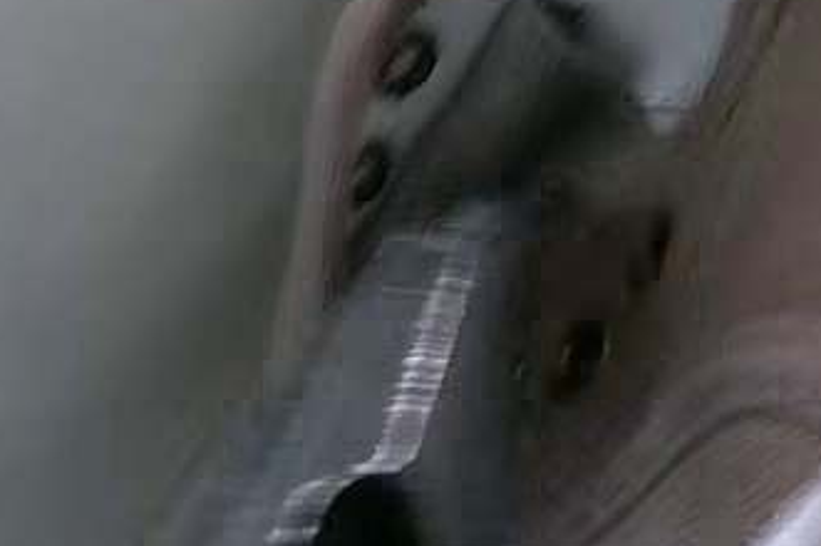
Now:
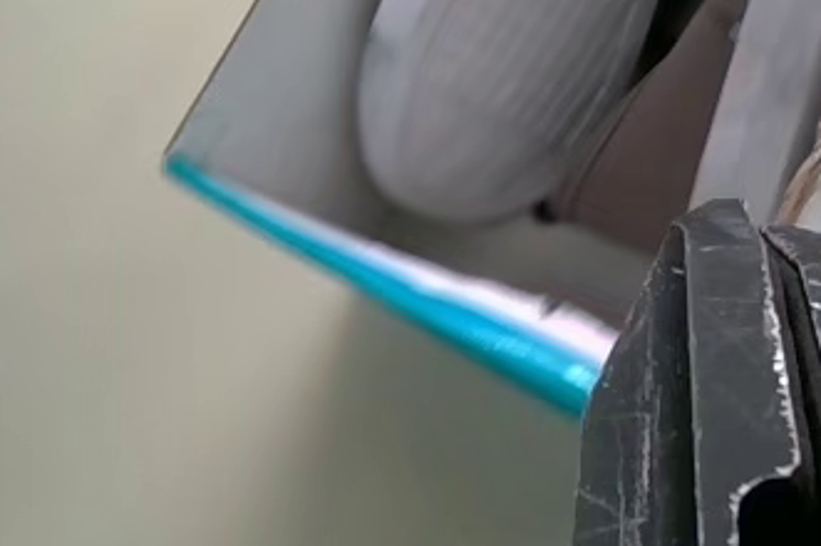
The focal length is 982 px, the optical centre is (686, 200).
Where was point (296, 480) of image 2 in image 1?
out of view
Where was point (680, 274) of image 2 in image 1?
on the gripper
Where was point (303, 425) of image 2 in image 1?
out of view
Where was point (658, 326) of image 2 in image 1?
on the gripper
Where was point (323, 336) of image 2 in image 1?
out of view
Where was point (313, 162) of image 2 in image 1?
out of view
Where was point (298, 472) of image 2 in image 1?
out of view
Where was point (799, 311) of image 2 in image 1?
on the gripper
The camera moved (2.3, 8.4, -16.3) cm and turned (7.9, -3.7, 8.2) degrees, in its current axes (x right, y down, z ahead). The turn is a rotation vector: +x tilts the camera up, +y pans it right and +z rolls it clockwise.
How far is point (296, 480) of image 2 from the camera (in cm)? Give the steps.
In image 1: out of view, so can't triangulate
Estimated depth ≈ 24.5 cm
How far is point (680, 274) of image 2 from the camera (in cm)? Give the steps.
In image 1: it moves with the camera, so can't triangulate
Estimated depth ≈ 7.7 cm
